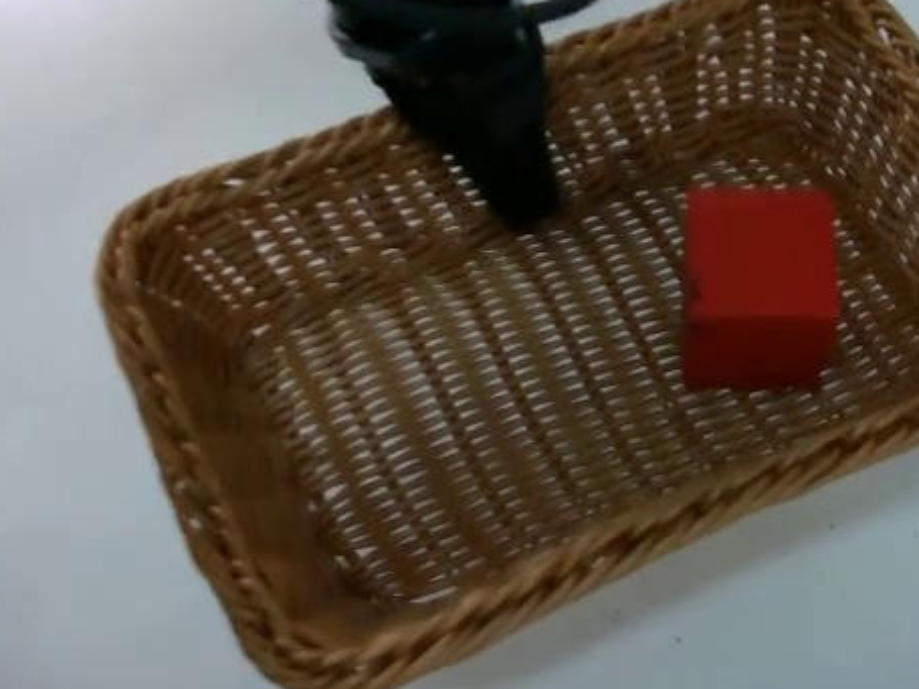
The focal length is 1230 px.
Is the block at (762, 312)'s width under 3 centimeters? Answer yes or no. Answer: no
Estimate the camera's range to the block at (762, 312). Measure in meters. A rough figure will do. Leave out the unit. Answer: 0.49
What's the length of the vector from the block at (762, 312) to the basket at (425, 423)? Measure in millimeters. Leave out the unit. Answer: 151
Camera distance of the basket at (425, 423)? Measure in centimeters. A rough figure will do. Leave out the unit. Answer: 53
